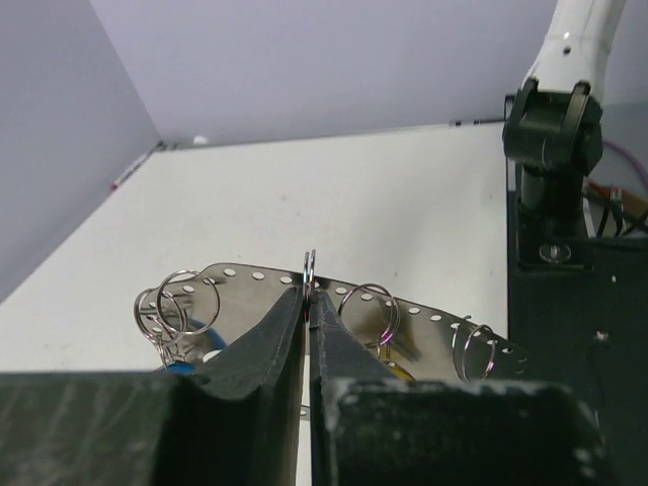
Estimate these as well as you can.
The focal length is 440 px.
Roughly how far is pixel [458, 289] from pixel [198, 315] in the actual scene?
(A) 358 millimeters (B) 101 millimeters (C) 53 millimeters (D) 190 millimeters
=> A
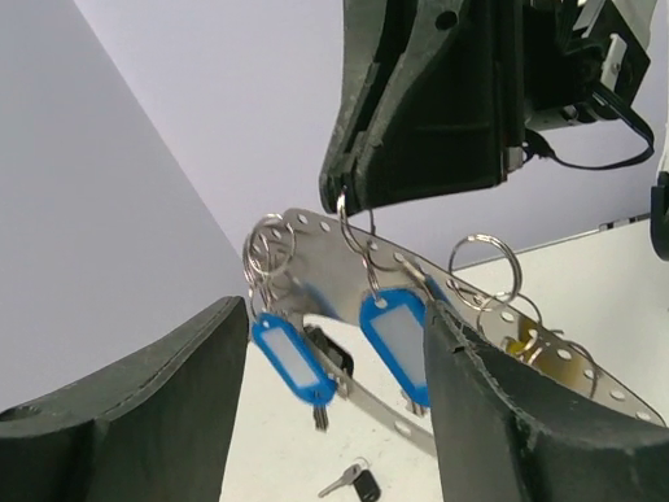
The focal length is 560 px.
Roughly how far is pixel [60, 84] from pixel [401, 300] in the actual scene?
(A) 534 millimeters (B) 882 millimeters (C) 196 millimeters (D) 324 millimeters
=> B
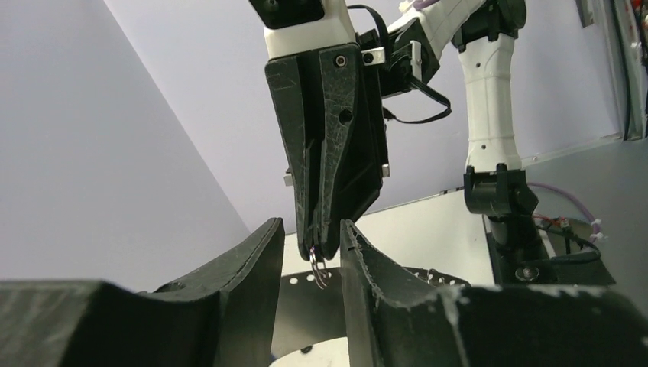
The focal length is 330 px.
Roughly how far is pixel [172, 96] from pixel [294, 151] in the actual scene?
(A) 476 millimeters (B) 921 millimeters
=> B
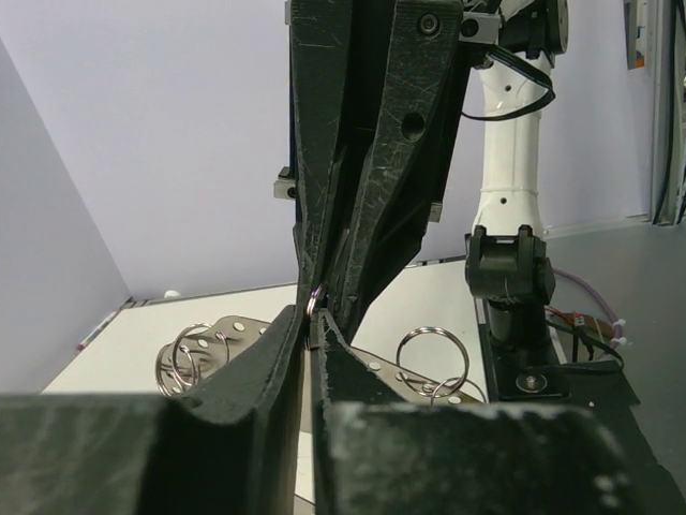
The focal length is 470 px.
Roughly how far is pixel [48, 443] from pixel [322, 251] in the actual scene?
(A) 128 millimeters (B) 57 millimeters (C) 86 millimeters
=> A
